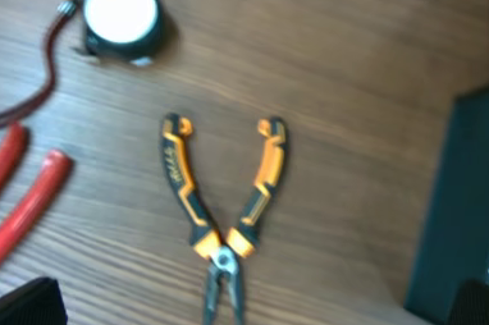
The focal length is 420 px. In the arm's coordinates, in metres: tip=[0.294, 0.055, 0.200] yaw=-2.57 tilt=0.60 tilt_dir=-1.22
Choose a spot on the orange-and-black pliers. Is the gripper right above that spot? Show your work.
Orange-and-black pliers: at (223, 261)
Spot straight below the gripper: (216, 234)
Gap right in the image ≈ 0.005 m
Gap up in the image ≈ -0.020 m
Image right, in the arm's axes = (cos(yaw), sin(yaw)) = (cos(-2.57), sin(-2.57)) = (-0.841, -0.541)
Image up, in the arm's axes = (-sin(yaw), cos(yaw)) = (0.541, -0.841)
Move = gap right * image right + gap up * image up = 0.005 * (-0.841, -0.541) + (-0.020) * (0.541, -0.841) = (-0.015, 0.014) m
New position = tip + move = (0.294, 0.055) + (-0.015, 0.014) = (0.279, 0.069) m
Length of the move = sqrt((-0.015)^2 + 0.014^2) = 0.021 m
Lined up (within 0.02 m)? 0.021 >= 0.02, so no
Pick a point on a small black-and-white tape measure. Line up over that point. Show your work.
Small black-and-white tape measure: at (123, 18)
Spot straight below the gripper: (216, 234)
Gap right in the image ≈ -0.066 m
Gap up in the image ≈ 0.143 m
Image right, in the arm's axes = (cos(yaw), sin(yaw)) = (cos(-2.57), sin(-2.57)) = (-0.841, -0.541)
Image up, in the arm's axes = (-sin(yaw), cos(yaw)) = (0.541, -0.841)
Move = gap right * image right + gap up * image up = -0.066 * (-0.841, -0.541) + 0.143 * (0.541, -0.841) = (0.133, -0.085) m
New position = tip + move = (0.294, 0.055) + (0.133, -0.085) = (0.427, -0.030) m
Length of the move = sqrt(0.133^2 + (-0.085)^2) = 0.158 m
Lined up already (within 0.02 m)? 0.158 >= 0.02, so no
